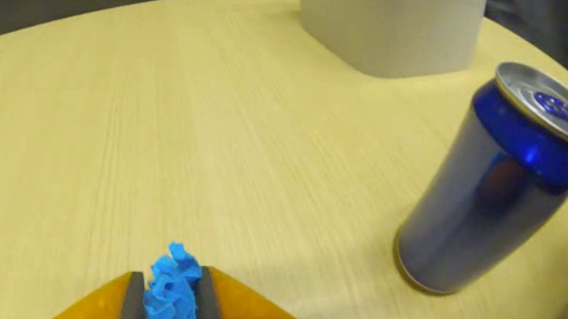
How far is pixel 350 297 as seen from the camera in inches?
6.38

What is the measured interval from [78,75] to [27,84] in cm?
7.3

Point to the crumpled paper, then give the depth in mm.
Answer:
(172, 300), 118 mm

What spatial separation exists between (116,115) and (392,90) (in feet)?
0.895

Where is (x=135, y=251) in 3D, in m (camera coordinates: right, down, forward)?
(-0.081, 0.062, 0.168)

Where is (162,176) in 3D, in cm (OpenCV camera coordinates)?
(-8.3, 1.4, 21.3)

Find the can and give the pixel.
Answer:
(492, 179)

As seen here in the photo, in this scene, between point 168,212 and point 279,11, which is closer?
point 168,212

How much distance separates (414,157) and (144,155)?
21.0cm

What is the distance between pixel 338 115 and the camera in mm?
282

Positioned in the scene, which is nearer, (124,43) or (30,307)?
(30,307)

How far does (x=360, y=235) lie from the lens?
0.631 feet

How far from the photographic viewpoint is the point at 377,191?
0.220 meters

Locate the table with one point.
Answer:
(85, 147)

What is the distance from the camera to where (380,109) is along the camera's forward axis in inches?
11.50

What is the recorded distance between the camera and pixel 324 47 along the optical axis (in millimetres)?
391

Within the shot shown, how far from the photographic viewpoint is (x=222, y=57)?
1.159 ft

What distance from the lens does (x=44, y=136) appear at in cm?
23.2

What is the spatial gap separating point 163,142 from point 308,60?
20.6 cm

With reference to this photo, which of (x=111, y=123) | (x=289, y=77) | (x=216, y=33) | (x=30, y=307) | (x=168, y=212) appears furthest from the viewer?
(x=216, y=33)
